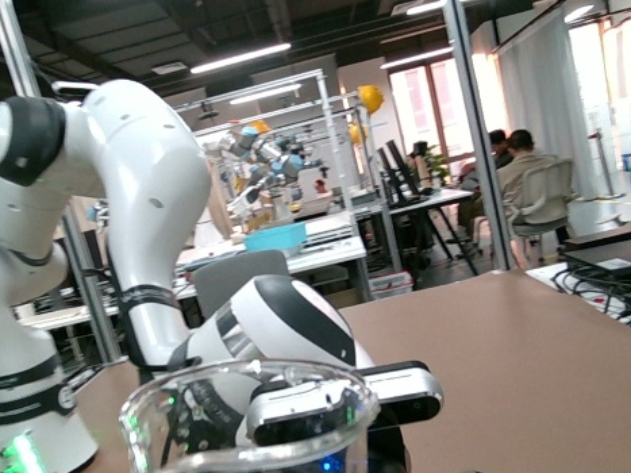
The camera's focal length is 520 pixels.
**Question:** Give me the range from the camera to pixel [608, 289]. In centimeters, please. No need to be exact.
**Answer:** It's about 109 cm away.

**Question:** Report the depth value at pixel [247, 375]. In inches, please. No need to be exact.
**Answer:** Its depth is about 6 in.

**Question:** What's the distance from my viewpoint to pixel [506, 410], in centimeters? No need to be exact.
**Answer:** Roughly 71 cm from the viewpoint.

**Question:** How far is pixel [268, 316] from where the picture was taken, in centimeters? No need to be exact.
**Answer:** 38 cm.

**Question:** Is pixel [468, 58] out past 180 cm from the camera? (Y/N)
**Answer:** N

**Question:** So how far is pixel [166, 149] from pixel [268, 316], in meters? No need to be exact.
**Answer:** Approximately 0.24 m.

